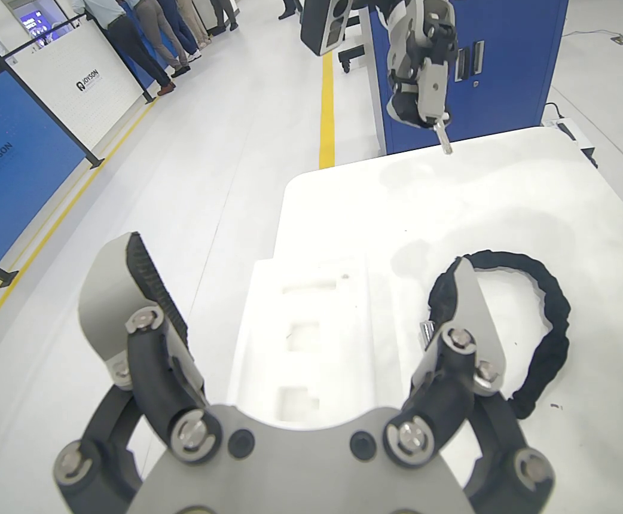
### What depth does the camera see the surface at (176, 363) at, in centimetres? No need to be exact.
I'd estimate 8 centimetres.

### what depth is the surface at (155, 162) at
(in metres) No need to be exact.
About 2.51 metres from the camera.

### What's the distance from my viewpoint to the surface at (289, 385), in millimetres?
Estimated at 394 millimetres.

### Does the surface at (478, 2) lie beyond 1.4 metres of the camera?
No.

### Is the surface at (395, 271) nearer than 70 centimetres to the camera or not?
Yes.

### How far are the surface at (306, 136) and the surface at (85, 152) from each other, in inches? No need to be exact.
Approximately 97 inches.

